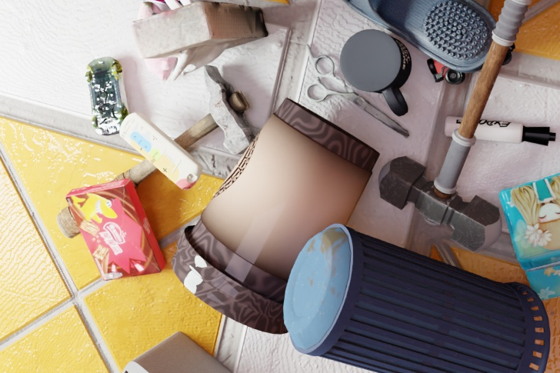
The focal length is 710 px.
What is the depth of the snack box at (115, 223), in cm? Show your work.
Edges: (96, 184), (134, 276)
Real span parallel to the image plane: about 12.9 cm
Apparent span = sqrt((134 - 96)^2 + (276 - 184)^2) = 100 px
Distance = focal length * real span / apparent span = 710 * 12.9 / 100 = 91.6 cm
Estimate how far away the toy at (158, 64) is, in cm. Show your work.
Edges: (150, 2), (164, 80)
Real span parallel to the image plane: about 10.2 cm
Apparent span = sqrt((164 - 150)^2 + (80 - 2)^2) = 79 px
Distance = focal length * real span / apparent span = 710 * 10.2 / 79 = 91.7 cm
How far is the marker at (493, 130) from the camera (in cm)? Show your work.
Edges: (444, 126), (555, 136)
Real span parallel to the image plane: about 13.0 cm
Apparent span = sqrt((555 - 444)^2 + (136 - 126)^2) = 111 px
Distance = focal length * real span / apparent span = 710 * 13.0 / 111 = 83.2 cm
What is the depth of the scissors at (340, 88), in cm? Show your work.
Edges: (308, 47), (398, 133)
Real span parallel to the image plane: about 15.4 cm
Apparent span = sqrt((398 - 308)^2 + (133 - 47)^2) = 124 px
Distance = focal length * real span / apparent span = 710 * 15.4 / 124 = 88.2 cm
